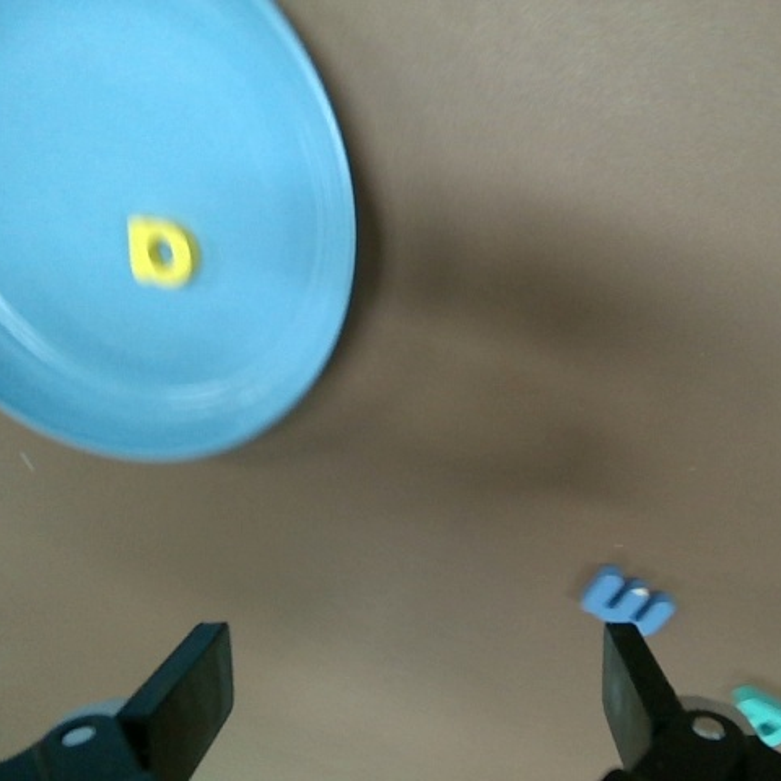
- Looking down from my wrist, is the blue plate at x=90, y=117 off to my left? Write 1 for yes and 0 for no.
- 1
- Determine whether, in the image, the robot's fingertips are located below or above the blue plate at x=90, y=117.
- below
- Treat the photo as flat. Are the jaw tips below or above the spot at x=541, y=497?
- below
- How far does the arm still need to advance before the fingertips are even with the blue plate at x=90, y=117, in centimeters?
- 8.1 centimetres
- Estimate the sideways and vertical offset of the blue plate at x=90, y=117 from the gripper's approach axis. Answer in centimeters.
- left 12.6 centimetres / up 15.9 centimetres
